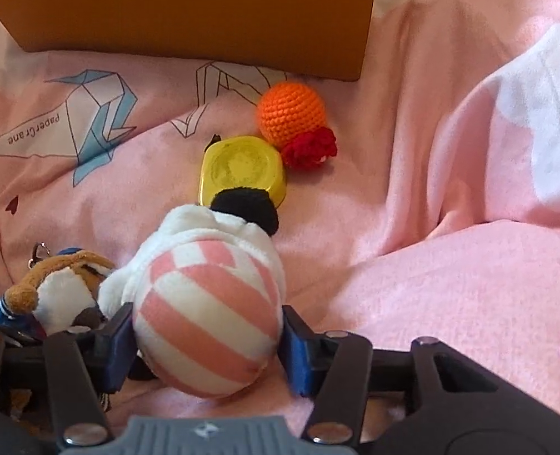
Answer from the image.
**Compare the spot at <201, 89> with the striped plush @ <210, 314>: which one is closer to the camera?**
the striped plush @ <210, 314>

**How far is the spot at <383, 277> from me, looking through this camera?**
19.5 cm

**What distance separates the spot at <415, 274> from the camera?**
18.2 cm

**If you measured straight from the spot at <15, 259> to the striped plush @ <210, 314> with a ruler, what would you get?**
20.9 cm

